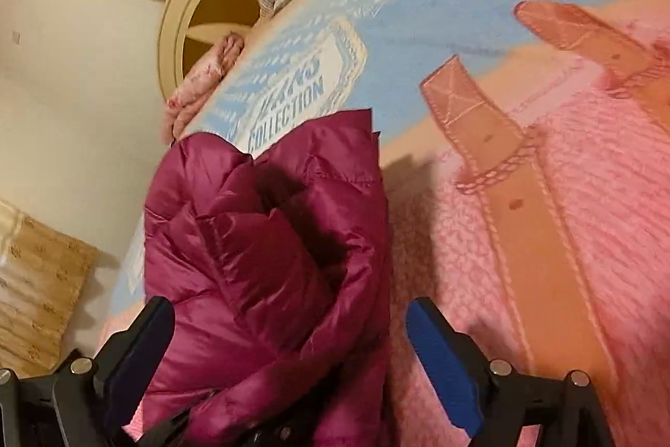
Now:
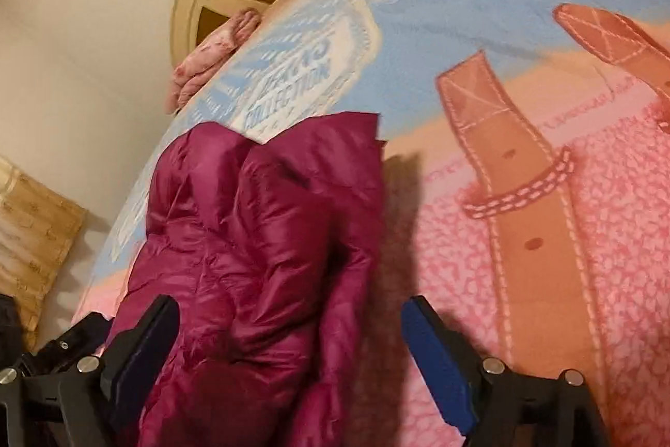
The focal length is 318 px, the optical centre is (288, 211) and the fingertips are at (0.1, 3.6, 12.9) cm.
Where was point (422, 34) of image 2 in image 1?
[402, 44]
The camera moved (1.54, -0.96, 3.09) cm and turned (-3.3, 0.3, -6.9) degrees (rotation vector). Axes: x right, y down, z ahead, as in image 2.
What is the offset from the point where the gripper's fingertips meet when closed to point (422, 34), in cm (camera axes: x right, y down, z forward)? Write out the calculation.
Same point in image 1: (402, 44)
Lens distortion: too large to triangulate
Depth by eye ≈ 23.2 cm
Right of the camera ≈ 11.9 cm
Down from the camera ≈ -15.8 cm
Offset = (right, down, depth) − fingertips = (11.9, -15.8, 23.2) − (0.1, 3.6, 12.9) = (11.8, -19.4, 10.3) cm
If I closed now, would that point be between the fingertips? no
